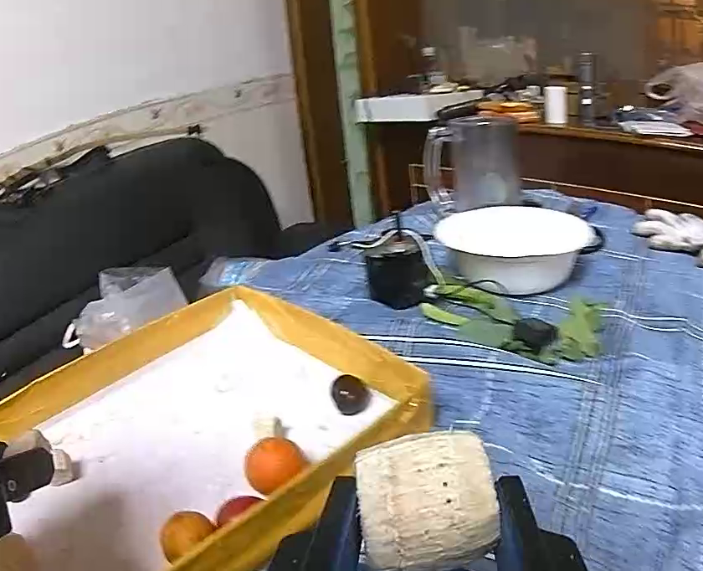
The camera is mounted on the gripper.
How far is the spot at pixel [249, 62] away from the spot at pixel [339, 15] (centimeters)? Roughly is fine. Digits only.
33

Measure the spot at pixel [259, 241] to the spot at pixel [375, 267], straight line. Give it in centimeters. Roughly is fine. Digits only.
94

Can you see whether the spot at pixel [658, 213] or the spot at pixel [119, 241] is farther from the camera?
spot at pixel [119, 241]

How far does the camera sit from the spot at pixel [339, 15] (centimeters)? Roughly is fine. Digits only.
138

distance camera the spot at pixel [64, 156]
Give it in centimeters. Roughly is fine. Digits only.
116

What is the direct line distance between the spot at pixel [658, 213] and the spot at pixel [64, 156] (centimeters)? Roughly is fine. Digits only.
129

